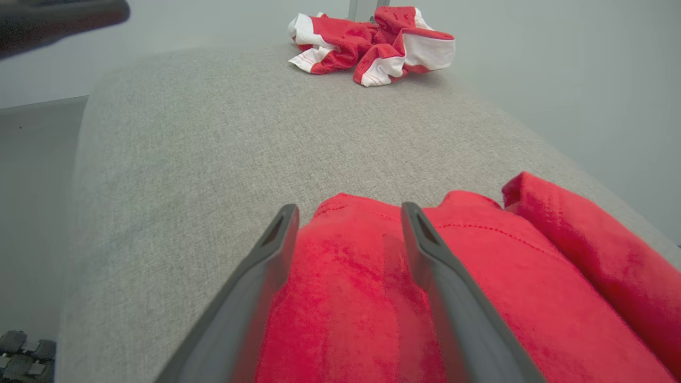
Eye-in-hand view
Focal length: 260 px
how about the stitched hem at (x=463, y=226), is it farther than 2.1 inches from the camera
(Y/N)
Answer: Y
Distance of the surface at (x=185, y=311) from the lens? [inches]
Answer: Maybe 5.4 inches.
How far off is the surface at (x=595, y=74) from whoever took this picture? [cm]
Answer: About 43.3 centimetres.
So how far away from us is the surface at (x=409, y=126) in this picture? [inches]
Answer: About 10.1 inches.
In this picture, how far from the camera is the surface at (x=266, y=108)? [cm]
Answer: Roughly 25.5 centimetres.
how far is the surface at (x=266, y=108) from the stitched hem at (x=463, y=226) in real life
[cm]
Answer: Just about 20.6 centimetres.
